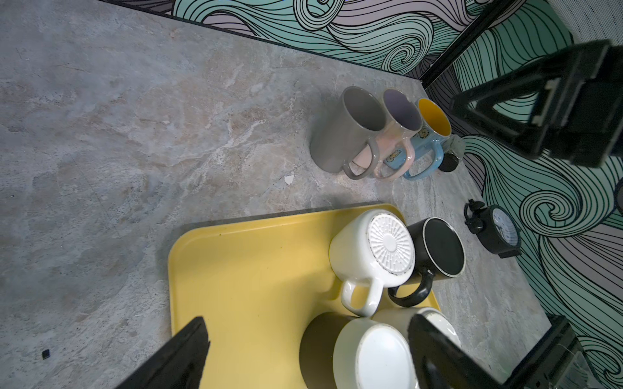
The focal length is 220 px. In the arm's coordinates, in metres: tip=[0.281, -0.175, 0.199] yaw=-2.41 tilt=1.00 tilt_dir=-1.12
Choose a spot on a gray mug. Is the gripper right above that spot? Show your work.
Gray mug: at (334, 149)
Spot straight below the gripper: (240, 324)
Error right in the picture ≈ 0.109 m
Error up in the picture ≈ 0.229 m
Picture right, in the arm's axes = (cos(yaw), sin(yaw)) = (cos(-2.41), sin(-2.41)) = (-0.744, -0.668)
Picture up, in the arm's axes = (-sin(yaw), cos(yaw)) = (0.668, -0.744)
Move = error right * picture right + error up * picture up = 0.109 * (-0.744, -0.668) + 0.229 * (0.668, -0.744) = (0.072, -0.243) m
New position = tip + move = (0.281, -0.175) + (0.072, -0.243) = (0.353, -0.418) m
Length of the move = sqrt(0.072^2 + (-0.243)^2) = 0.253 m
Lined up (within 0.02 m)? 0.253 >= 0.02, so no
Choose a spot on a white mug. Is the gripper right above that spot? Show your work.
White mug: at (371, 249)
Spot straight below the gripper: (240, 324)
Error right in the picture ≈ 0.126 m
Error up in the picture ≈ 0.071 m
Picture right, in the arm's axes = (cos(yaw), sin(yaw)) = (cos(-2.41), sin(-2.41)) = (-0.744, -0.668)
Picture up, in the arm's axes = (-sin(yaw), cos(yaw)) = (0.668, -0.744)
Move = error right * picture right + error up * picture up = 0.126 * (-0.744, -0.668) + 0.071 * (0.668, -0.744) = (-0.046, -0.137) m
New position = tip + move = (0.281, -0.175) + (-0.046, -0.137) = (0.235, -0.312) m
Length of the move = sqrt((-0.046)^2 + (-0.137)^2) = 0.145 m
Lined up (within 0.02 m)? 0.145 >= 0.02, so no
